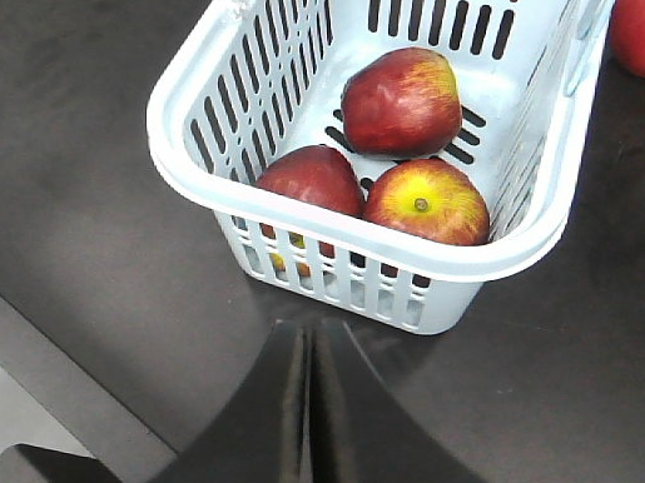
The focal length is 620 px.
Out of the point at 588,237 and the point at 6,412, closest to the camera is the point at 588,237.
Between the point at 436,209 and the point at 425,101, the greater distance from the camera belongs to the point at 425,101.
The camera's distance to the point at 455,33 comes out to 48.0 cm.
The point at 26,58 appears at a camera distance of 50.5 cm.
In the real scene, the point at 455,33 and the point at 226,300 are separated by 27.3 cm, point to point.
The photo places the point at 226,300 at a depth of 39.4 cm.
